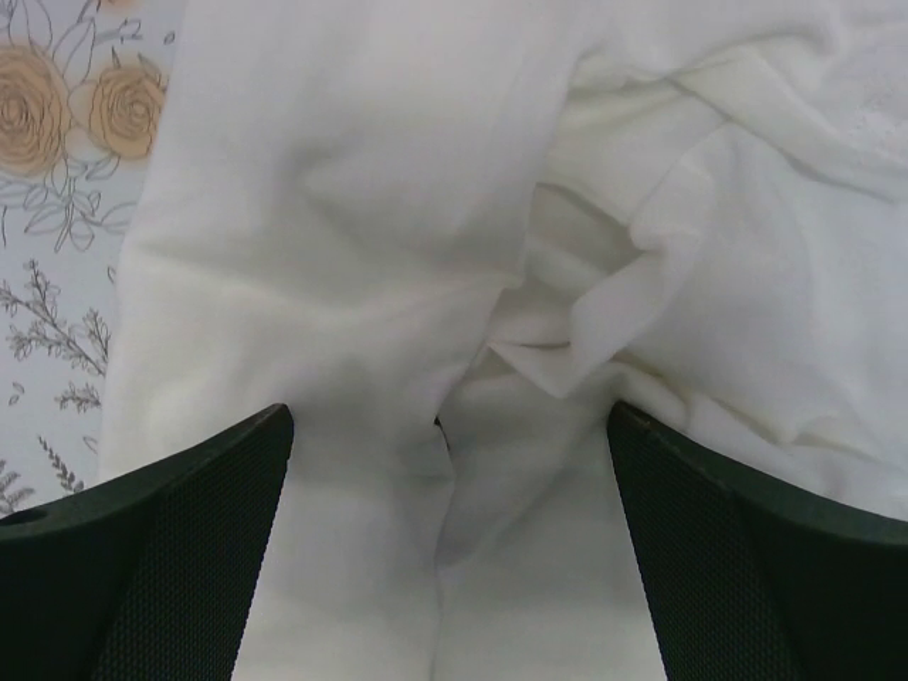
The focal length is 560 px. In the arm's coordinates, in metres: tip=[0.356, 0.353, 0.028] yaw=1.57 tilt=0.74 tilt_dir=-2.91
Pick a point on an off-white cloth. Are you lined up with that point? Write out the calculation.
Off-white cloth: pixel (502, 216)
Going straight down, the gripper lands at: (449, 417)
Gap right in the image: about 0.014 m
Gap up in the image: about 0.052 m
Image right, in the arm's axes = (cos(yaw), sin(yaw)) = (cos(1.57), sin(1.57)) = (0.001, 1.000)
Image up, in the arm's axes = (-sin(yaw), cos(yaw)) = (-1.000, 0.001)
Move = gap right * image right + gap up * image up = 0.014 * (0.001, 1.000) + 0.052 * (-1.000, 0.001) = (-0.052, 0.014) m
Target = tip + move = (0.356, 0.353) + (-0.052, 0.014) = (0.304, 0.367) m
Length of the move = sqrt((-0.052)^2 + 0.014^2) = 0.054 m
Lined up (within 0.02 m)? 0.054 >= 0.02, so no
